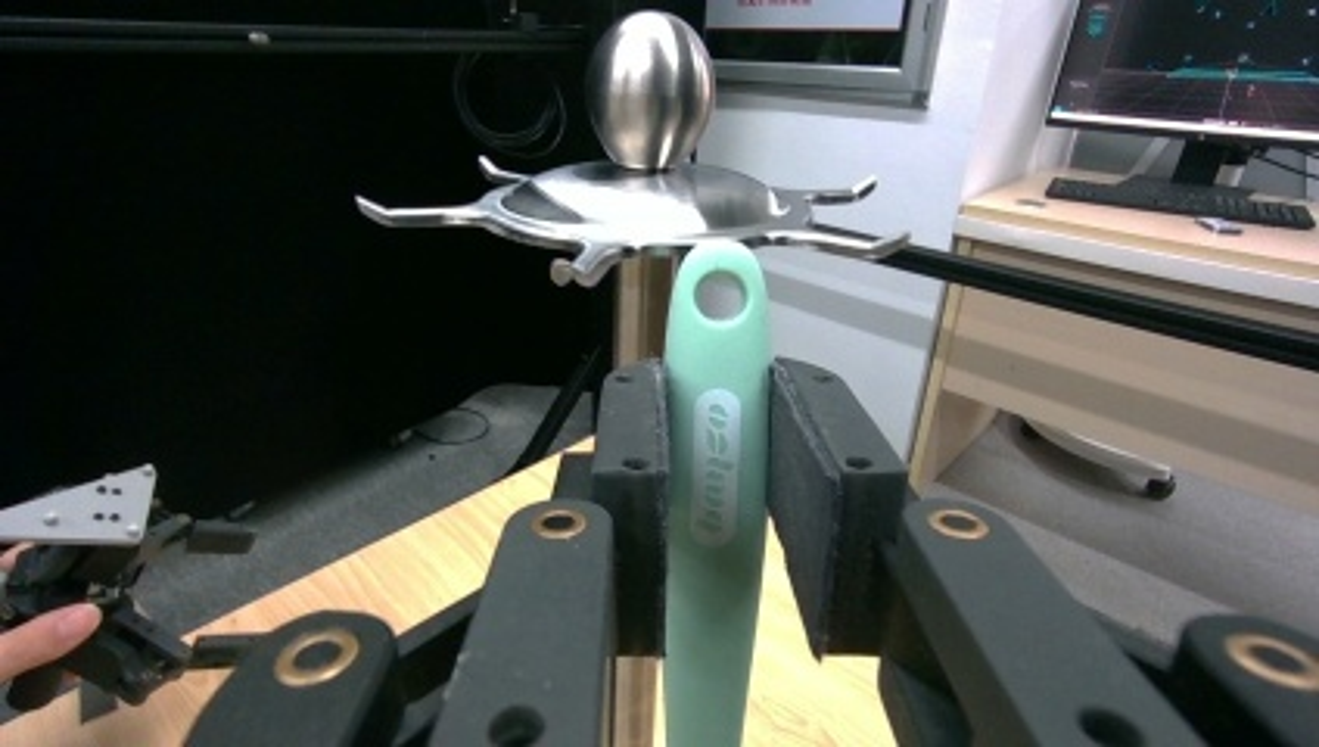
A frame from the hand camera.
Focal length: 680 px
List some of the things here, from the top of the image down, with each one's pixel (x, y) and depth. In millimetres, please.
computer monitor: [1227, 79], 1320 mm
black keyboard: [1130, 194], 1370 mm
wooden desk: [1233, 418], 1186 mm
wooden desk: [415, 571], 597 mm

